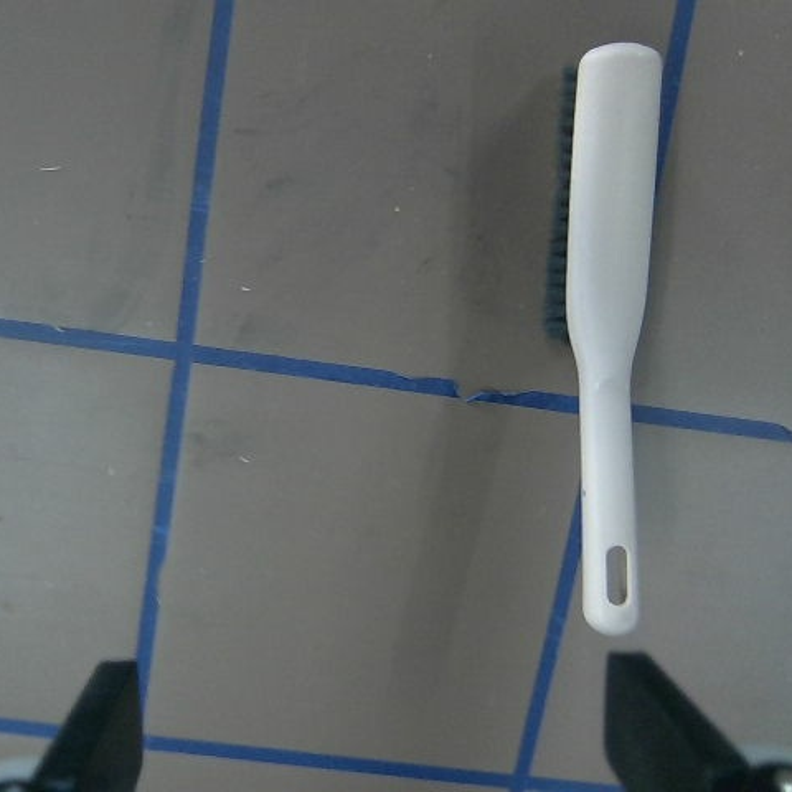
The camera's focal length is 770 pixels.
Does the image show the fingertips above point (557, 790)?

Yes.

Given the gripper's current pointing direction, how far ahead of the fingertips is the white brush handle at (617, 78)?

225 millimetres.

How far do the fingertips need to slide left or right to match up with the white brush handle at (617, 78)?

Right: 131 millimetres.

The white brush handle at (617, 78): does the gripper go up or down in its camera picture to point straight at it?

Up.

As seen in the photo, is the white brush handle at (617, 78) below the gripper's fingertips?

No.

